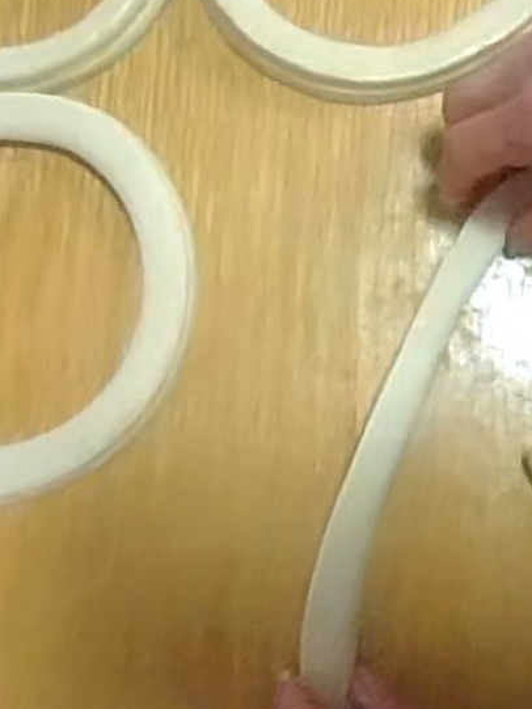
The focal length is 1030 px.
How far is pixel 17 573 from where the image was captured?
41.4cm

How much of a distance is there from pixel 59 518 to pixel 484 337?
0.184 metres

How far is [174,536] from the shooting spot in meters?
0.410

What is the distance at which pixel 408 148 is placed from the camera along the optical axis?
1.393 feet

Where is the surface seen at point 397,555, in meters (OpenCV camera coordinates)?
(0.049, 0.075, 0.387)

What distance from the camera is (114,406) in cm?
42.4

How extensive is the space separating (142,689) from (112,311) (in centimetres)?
15.1

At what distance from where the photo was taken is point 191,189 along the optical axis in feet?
1.430

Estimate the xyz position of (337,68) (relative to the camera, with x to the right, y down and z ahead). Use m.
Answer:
(0.030, -0.119, 0.421)

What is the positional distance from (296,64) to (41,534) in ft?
0.712

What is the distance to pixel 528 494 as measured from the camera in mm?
395

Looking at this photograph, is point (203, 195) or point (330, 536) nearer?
point (330, 536)

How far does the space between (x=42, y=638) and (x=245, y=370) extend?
131 millimetres

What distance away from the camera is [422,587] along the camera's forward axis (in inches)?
15.06

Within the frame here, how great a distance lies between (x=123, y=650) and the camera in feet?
1.330

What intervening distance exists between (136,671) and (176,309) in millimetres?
143

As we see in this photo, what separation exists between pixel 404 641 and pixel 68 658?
132mm

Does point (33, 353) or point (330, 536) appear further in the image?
point (33, 353)

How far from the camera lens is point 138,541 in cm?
41.1

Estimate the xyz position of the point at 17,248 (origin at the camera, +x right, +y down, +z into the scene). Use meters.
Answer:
(-0.106, -0.046, 0.442)
